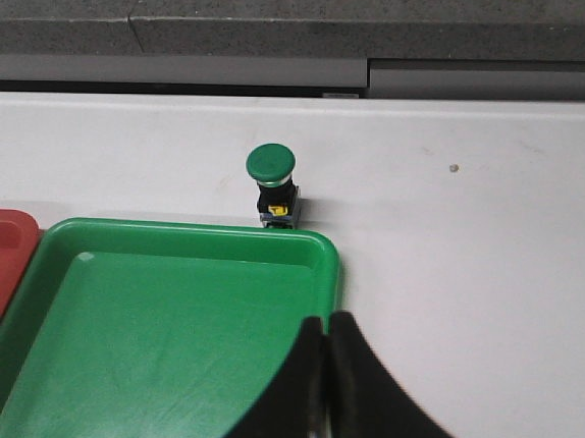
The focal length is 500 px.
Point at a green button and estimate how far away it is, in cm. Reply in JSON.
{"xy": [270, 162], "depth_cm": 38.7}
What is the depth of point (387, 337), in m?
0.381
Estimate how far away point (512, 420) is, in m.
0.343
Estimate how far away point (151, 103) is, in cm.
55.1
